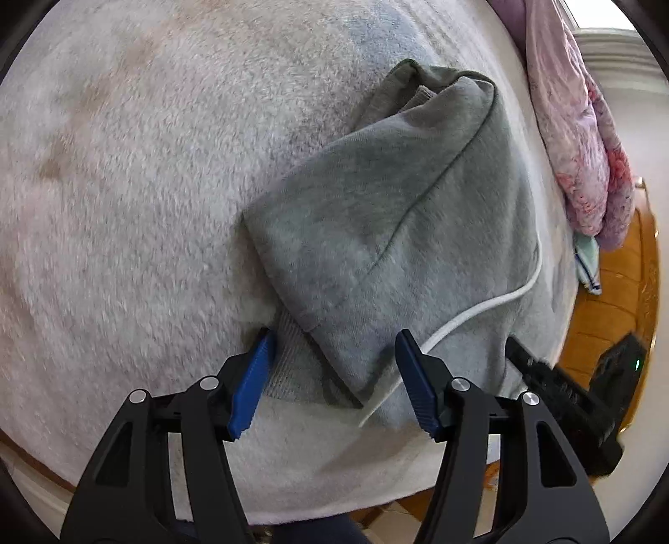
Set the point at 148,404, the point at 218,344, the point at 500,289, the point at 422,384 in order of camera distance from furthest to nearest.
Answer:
the point at 500,289 → the point at 218,344 → the point at 422,384 → the point at 148,404

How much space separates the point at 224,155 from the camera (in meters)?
0.100

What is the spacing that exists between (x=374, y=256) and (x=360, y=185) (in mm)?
33

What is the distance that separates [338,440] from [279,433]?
0.048 meters

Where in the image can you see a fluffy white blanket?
(126, 201)

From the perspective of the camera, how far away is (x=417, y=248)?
0.401 feet

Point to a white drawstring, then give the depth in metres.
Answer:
[473, 314], 0.135 metres

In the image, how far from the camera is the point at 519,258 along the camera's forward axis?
0.143 meters

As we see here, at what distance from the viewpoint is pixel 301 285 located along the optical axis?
0.360ft

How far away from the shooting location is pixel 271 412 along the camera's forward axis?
12.2 cm

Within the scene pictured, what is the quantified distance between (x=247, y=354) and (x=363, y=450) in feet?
0.475

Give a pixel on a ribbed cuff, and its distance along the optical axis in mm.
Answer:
[285,365], 121 mm

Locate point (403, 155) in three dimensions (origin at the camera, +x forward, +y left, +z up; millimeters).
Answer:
(106, -32, 52)

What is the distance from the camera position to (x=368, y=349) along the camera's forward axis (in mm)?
121

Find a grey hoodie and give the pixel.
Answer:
[402, 234]

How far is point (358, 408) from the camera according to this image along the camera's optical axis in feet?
0.465

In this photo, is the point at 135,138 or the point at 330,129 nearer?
the point at 135,138

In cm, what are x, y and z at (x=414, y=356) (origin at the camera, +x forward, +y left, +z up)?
(9.4, -3.3, -3.5)

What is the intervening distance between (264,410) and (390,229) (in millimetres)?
116

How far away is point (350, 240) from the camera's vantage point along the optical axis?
11.1 cm

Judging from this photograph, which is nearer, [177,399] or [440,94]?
[177,399]
